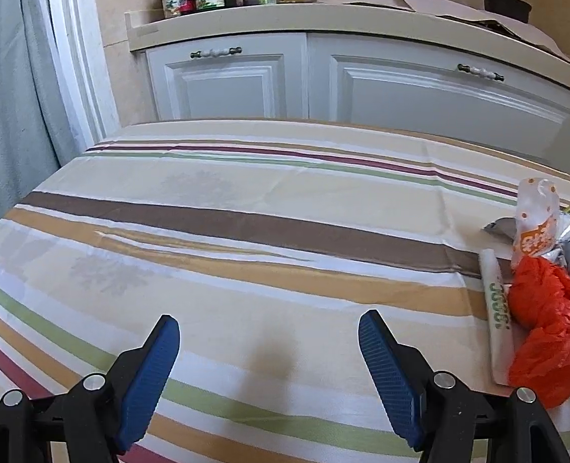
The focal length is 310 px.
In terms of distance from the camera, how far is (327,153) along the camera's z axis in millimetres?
329

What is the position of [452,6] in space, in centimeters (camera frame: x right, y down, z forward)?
(40.9, -53.9, 50.8)

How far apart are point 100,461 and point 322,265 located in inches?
6.75

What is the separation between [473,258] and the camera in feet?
0.656

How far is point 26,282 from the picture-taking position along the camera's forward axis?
185 millimetres

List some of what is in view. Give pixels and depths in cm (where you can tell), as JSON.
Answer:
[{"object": "orange bag", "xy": [551, 320]}, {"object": "white paper sleeve", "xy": [496, 305], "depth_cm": 15.4}]

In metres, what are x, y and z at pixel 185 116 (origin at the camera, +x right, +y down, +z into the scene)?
(-0.249, -0.295, 0.715)

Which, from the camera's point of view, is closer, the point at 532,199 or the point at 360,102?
the point at 532,199

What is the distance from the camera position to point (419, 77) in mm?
573

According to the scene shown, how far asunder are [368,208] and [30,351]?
0.905 ft

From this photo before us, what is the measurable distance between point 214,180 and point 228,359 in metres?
0.186

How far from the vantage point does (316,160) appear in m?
0.316

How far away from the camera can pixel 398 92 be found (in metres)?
0.607

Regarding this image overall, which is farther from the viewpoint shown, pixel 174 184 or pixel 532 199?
pixel 174 184

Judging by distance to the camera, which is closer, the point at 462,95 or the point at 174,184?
the point at 174,184

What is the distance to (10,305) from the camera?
0.165m

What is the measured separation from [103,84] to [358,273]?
64.1cm

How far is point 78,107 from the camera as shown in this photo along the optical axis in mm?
485
